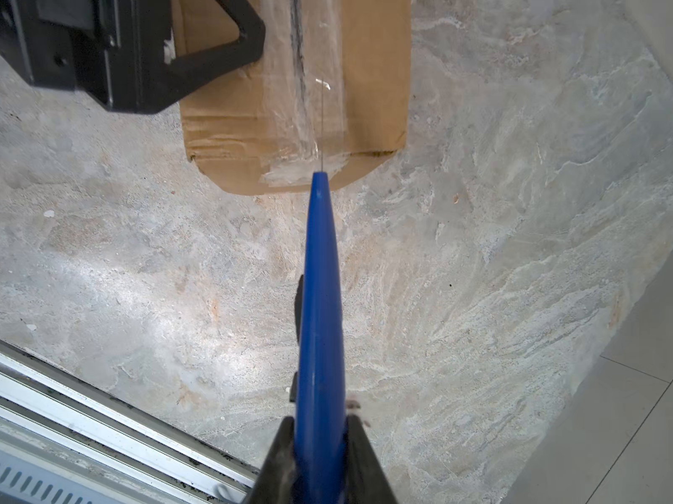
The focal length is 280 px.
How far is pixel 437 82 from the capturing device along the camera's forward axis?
0.35 metres

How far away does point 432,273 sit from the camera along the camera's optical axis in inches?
14.64

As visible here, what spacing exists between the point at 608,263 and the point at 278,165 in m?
0.51

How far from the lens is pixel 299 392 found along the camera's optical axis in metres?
0.07

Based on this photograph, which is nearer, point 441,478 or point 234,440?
point 234,440

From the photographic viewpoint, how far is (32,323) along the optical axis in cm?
26.1

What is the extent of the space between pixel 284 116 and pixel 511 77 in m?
0.35

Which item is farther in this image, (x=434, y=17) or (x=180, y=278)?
(x=434, y=17)

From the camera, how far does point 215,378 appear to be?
0.31 meters

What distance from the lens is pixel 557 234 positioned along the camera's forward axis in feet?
1.36

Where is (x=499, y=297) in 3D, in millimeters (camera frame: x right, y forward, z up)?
(220, 401, -60)

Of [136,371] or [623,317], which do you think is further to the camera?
[623,317]

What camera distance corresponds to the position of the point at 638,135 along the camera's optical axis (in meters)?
0.43

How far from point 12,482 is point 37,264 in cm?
22.5

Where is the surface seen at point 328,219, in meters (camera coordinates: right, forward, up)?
(-0.003, 0.101, 0.010)

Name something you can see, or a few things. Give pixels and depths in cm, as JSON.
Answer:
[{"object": "blue cutter", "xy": [319, 284], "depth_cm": 8.8}]

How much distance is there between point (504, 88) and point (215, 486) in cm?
57.5

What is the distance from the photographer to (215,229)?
30.1cm
